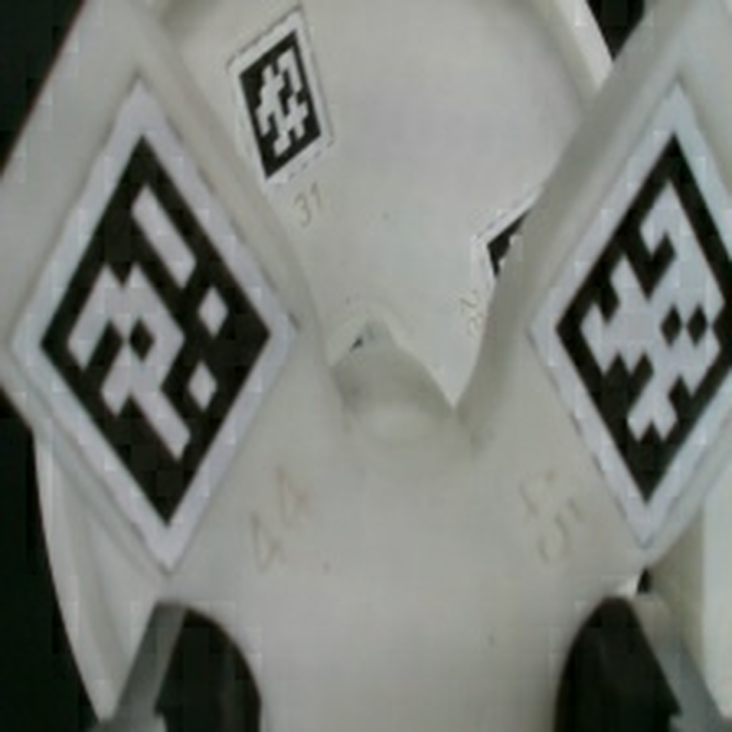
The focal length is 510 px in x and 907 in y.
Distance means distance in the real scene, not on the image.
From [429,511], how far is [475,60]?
136 millimetres

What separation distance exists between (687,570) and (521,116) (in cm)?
10.1

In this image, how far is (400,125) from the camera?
6.79 inches

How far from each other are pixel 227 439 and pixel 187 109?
0.019 meters

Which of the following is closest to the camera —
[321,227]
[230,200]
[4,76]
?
[230,200]

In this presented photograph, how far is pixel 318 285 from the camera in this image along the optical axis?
13.9cm

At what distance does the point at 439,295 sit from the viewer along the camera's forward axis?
143mm

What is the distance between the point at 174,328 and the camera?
5.1 cm

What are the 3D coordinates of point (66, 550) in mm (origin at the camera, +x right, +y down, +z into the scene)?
(-82, 29, 140)

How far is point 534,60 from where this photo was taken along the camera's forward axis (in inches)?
6.56

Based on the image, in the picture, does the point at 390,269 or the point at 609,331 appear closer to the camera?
the point at 609,331

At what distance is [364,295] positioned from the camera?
5.52 inches

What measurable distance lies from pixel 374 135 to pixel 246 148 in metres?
0.048

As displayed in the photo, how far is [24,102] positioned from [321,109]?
9.3 centimetres

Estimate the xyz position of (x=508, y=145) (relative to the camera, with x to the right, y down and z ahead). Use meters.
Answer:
(0.040, -0.035, 0.150)

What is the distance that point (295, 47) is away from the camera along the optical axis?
166 mm

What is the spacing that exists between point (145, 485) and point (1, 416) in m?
0.151

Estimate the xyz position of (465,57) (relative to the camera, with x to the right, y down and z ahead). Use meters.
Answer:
(0.032, -0.057, 0.173)

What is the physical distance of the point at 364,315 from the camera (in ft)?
0.461

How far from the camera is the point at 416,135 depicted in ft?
0.568

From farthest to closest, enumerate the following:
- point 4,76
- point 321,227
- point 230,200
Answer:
point 4,76 > point 321,227 > point 230,200

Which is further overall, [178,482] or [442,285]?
[442,285]

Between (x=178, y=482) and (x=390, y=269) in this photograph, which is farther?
(x=390, y=269)
